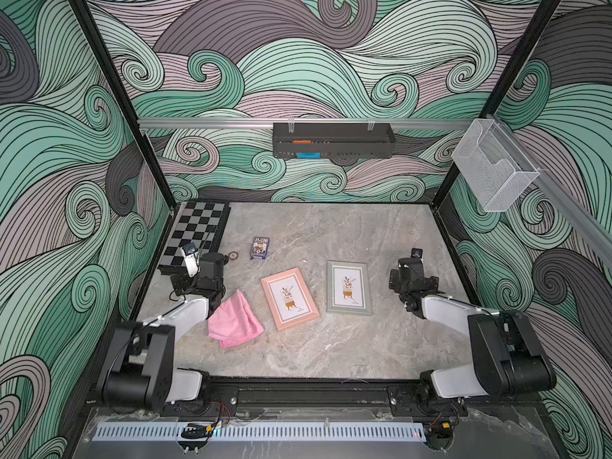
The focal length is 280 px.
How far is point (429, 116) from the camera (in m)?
0.97
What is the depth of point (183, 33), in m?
0.78
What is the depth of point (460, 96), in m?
0.91
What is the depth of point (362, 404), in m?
0.76
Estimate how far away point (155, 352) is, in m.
0.44
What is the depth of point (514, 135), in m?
0.84
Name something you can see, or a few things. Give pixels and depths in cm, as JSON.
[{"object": "white slotted cable duct", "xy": [150, 434], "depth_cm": 70.4}, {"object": "playing card box", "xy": [259, 251], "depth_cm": 105.1}]
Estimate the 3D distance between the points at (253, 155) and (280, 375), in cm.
78.3
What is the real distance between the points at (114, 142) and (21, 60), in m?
0.32
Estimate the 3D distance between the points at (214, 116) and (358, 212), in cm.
69.3
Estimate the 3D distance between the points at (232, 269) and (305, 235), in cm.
32.3
